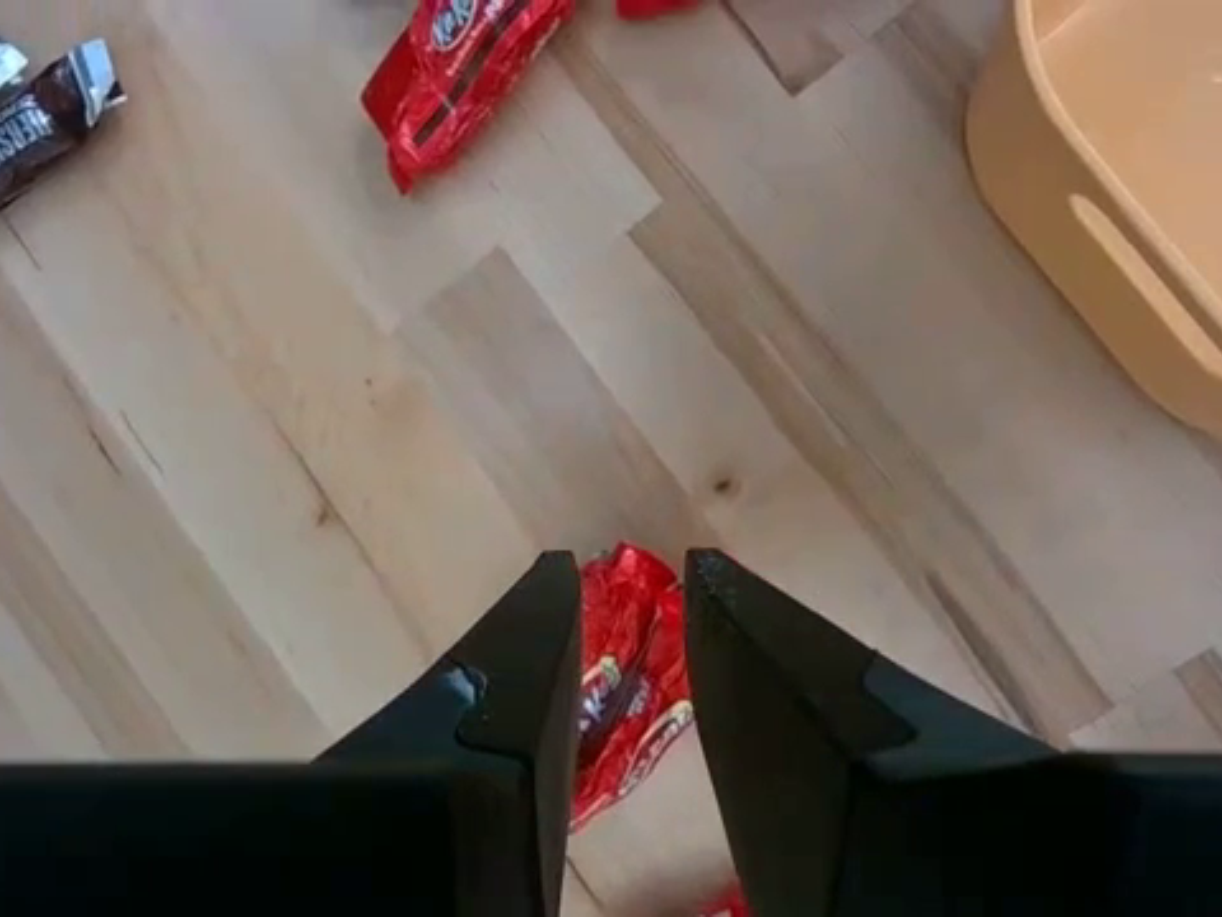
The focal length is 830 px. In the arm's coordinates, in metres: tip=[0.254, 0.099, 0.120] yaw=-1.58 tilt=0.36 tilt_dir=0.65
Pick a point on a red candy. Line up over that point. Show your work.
Red candy: at (469, 42)
Where the gripper would land: (710, 485)
Offset right in the image ≈ -0.062 m
Offset up in the image ≈ 0.117 m
Image right, in the arm's axes = (cos(yaw), sin(yaw)) = (cos(-1.58), sin(-1.58)) = (-0.009, -1.000)
Image up, in the arm's axes = (-sin(yaw), cos(yaw)) = (1.000, -0.009)
Move = offset right * image right + offset up * image up = -0.062 * (-0.009, -1.000) + 0.117 * (1.000, -0.009) = (0.118, 0.061) m
New position = tip + move = (0.254, 0.099) + (0.118, 0.061) = (0.372, 0.160) m
Distance to move = sqrt(0.118^2 + 0.061^2) = 0.133 m
Lined up already (within 0.02 m)? 0.133 >= 0.02, so no
